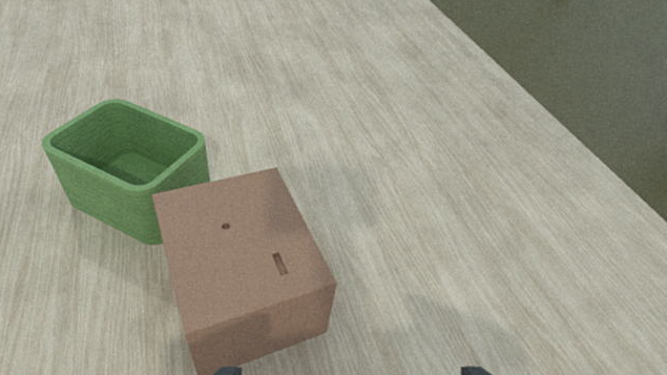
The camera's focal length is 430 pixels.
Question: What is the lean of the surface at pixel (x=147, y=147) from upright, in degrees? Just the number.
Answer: 0

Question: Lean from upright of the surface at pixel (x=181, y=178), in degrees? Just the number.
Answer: 0

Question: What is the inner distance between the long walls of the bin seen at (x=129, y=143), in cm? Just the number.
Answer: 6.1

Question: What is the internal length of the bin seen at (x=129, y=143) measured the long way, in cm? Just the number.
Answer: 8.4

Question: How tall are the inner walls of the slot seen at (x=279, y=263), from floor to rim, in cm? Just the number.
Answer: 0.4

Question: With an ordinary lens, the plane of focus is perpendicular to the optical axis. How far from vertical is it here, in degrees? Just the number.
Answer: 45

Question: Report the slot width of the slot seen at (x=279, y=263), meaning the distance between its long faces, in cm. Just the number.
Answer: 0.4

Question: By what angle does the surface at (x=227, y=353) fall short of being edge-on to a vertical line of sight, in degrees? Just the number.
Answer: 0

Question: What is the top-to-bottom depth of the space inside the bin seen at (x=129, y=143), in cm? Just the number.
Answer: 5.1

